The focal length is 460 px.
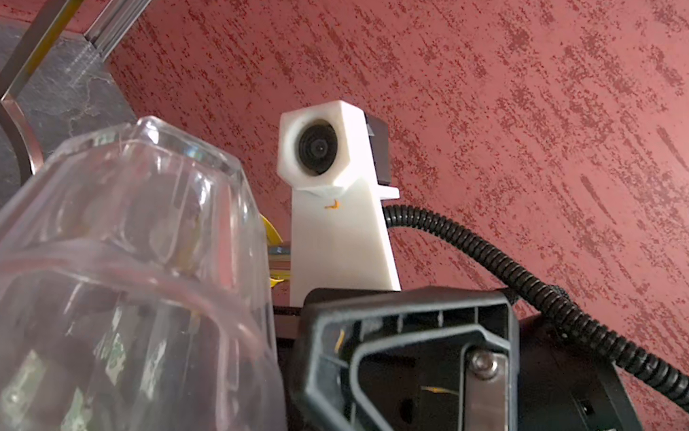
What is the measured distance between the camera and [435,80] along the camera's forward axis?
2.022ft

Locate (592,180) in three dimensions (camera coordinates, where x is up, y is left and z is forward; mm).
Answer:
(40, -288, 594)

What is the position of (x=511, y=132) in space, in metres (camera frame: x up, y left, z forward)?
(0.098, -0.202, 0.606)

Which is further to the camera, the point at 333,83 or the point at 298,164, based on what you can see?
the point at 333,83

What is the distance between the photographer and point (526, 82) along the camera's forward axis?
59.2cm

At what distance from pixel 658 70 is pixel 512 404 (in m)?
0.555

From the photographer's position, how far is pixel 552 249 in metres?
0.619

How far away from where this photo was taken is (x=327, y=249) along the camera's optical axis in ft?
0.591

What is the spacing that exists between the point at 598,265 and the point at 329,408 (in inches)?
23.86

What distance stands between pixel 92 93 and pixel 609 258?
0.706m

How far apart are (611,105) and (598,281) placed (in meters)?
0.197

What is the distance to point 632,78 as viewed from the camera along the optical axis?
56.6cm

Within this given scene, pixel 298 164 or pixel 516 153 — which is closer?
pixel 298 164

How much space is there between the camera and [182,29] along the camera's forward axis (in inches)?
27.29

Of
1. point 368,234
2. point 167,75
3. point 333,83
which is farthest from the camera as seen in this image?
point 167,75

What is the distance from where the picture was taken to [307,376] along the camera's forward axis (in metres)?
0.081

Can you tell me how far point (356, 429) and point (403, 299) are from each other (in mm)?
33

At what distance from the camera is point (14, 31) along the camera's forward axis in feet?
1.772

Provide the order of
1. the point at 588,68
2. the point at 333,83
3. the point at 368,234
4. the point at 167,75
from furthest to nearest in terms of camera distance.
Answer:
the point at 167,75 → the point at 333,83 → the point at 588,68 → the point at 368,234

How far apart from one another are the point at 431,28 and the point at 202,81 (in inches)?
13.74

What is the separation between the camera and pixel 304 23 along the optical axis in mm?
645

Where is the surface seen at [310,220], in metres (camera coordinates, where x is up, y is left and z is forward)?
(-0.002, 0.015, 0.186)
